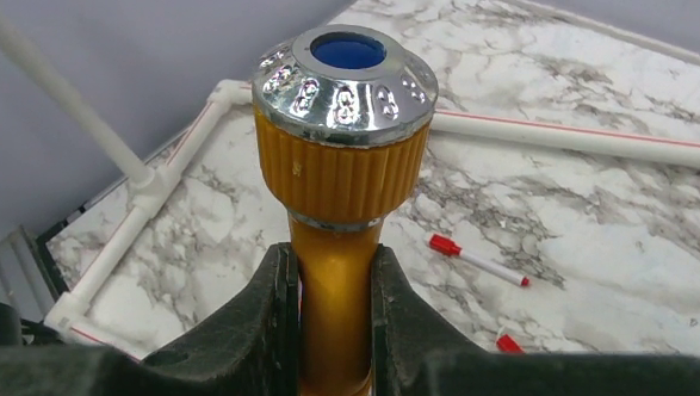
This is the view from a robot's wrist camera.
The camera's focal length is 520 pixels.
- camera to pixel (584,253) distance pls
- 49.0 cm from the camera.
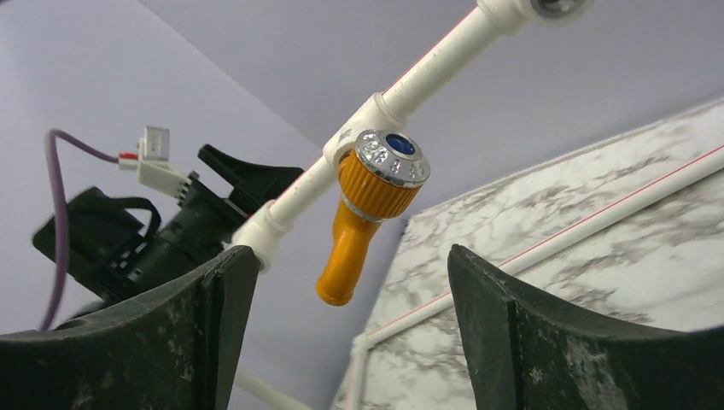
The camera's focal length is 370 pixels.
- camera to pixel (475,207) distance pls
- 80.6 cm from the camera.
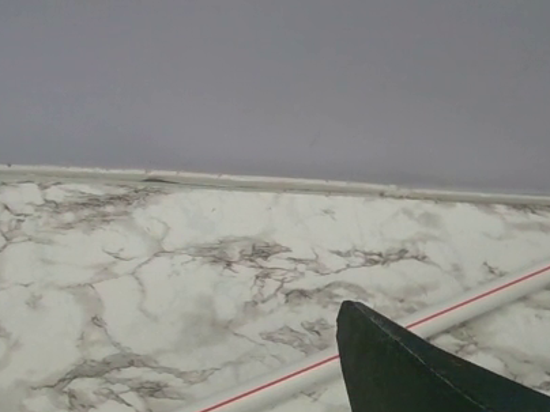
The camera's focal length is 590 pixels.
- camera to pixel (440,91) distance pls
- 57.1 cm from the camera.
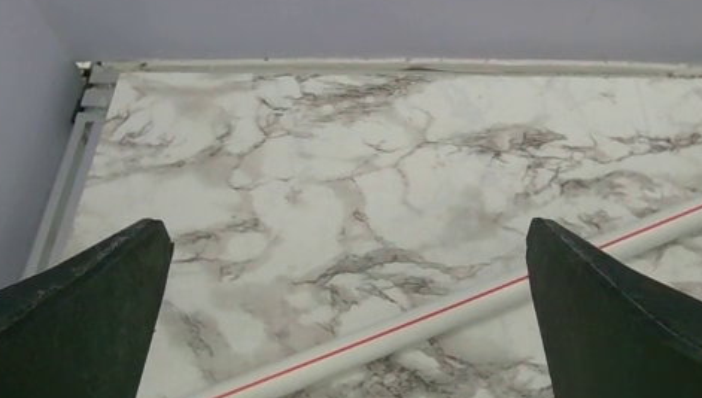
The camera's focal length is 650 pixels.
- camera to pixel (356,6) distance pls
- 59.0 cm from the camera.
